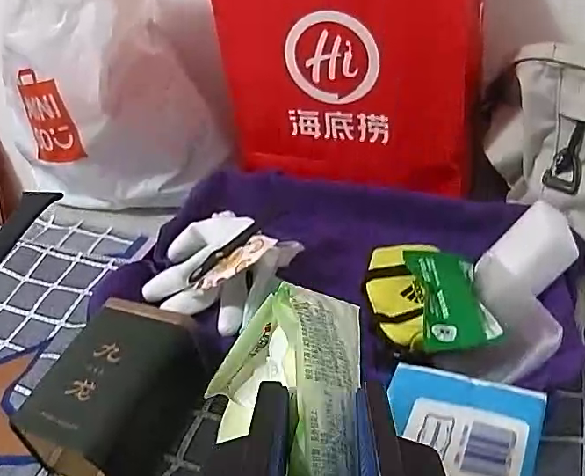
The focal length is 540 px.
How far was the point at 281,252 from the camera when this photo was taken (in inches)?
18.27

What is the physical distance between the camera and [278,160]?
21.16 inches

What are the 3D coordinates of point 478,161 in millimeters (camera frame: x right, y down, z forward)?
(178, -75, 497)

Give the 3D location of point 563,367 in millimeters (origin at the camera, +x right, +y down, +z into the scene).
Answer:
(168, 79, 299)

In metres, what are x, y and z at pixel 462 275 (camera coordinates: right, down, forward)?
(0.124, 0.027, 0.380)

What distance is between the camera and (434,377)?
28.6 cm

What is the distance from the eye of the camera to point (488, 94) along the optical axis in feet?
1.612

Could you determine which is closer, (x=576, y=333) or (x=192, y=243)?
(x=576, y=333)

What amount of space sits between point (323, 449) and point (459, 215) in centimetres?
38.5

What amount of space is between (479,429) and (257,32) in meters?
0.372

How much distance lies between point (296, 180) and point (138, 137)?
0.159 m

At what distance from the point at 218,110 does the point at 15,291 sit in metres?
0.291

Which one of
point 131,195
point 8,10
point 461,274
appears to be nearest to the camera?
point 461,274

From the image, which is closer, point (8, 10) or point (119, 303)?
point (119, 303)

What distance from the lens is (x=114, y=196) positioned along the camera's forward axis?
0.544 meters

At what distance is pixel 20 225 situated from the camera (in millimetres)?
210

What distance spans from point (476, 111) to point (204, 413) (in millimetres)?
349

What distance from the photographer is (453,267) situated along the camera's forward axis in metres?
0.392

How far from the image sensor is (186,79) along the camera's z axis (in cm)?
53.4

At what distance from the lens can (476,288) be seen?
379mm

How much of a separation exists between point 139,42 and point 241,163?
0.557 ft

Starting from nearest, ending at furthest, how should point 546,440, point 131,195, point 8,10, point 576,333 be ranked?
point 546,440 < point 576,333 < point 8,10 < point 131,195
